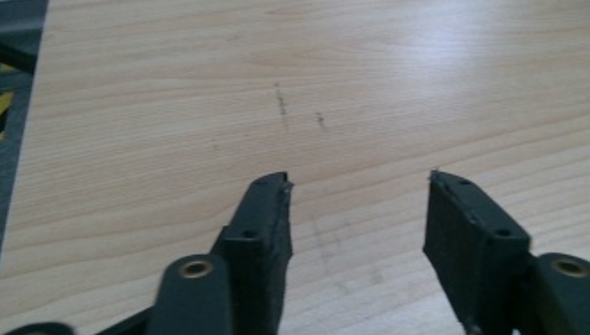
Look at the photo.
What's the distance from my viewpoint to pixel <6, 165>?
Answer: 0.931 meters
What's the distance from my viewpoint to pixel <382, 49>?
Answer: 0.277 meters
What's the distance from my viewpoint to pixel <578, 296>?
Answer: 0.058 meters
